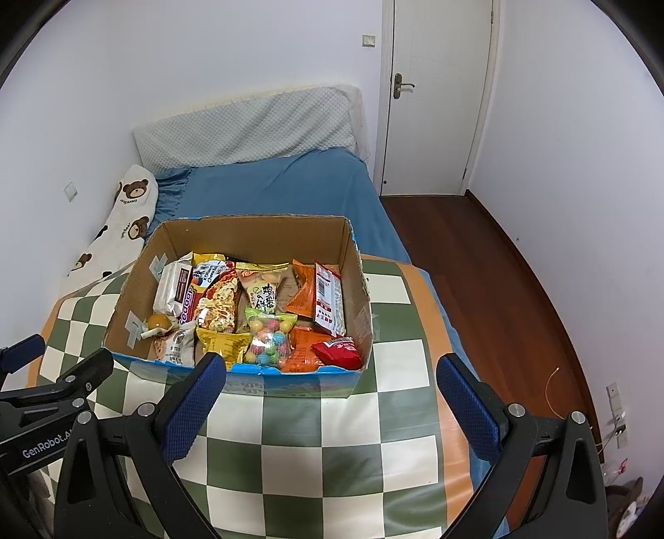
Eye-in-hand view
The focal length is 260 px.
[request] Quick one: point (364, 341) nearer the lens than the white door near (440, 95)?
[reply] yes
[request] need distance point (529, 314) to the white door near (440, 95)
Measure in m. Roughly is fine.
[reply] approximately 1.6 meters
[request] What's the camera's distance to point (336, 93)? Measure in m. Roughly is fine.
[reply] approximately 1.3 meters
